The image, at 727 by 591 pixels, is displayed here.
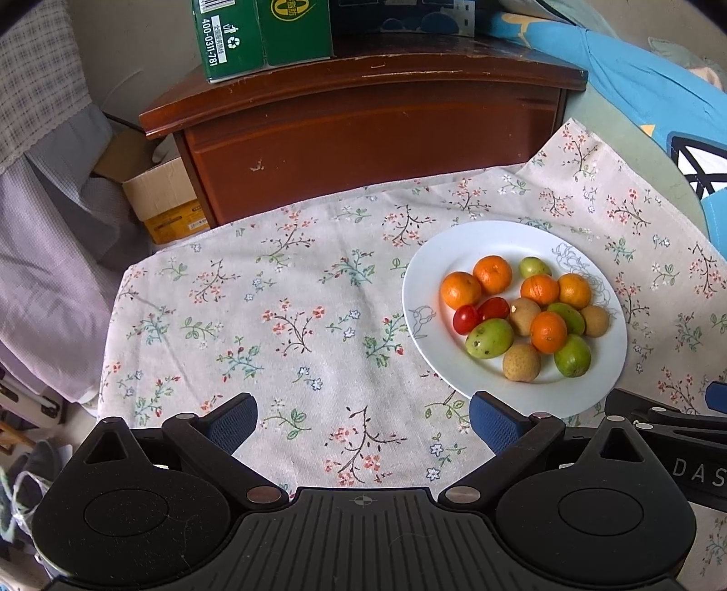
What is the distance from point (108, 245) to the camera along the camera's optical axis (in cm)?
40.3

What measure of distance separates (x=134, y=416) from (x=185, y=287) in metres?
0.14

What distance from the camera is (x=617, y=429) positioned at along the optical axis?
0.07m

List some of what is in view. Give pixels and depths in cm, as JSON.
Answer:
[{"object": "dark wooden cabinet", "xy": [363, 122], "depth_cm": 30.2}, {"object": "green carton", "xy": [263, 32], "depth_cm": 20.0}, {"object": "cardboard box", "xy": [159, 200], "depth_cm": 41.0}, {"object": "white plate", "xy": [604, 377], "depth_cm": 21.3}, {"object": "floral cloth", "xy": [272, 318], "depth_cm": 28.5}]

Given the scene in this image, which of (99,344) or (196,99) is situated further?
(99,344)

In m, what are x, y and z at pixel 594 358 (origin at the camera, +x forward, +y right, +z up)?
(0.227, 0.186, -0.035)

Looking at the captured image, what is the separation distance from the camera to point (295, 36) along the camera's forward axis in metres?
0.21

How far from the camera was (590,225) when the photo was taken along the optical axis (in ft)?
1.09

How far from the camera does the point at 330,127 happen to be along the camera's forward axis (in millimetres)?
298

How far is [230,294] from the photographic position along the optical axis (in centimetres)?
30.5

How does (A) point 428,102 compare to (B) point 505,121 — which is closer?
(A) point 428,102

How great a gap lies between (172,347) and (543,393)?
1.012 ft

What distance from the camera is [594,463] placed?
0.06m

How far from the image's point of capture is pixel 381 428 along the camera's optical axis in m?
0.22

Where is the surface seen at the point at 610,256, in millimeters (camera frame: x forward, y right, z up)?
(302, 274, 65)

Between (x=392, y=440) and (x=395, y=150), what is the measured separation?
290mm

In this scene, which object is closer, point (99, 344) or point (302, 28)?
point (302, 28)

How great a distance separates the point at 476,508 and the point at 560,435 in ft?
0.14
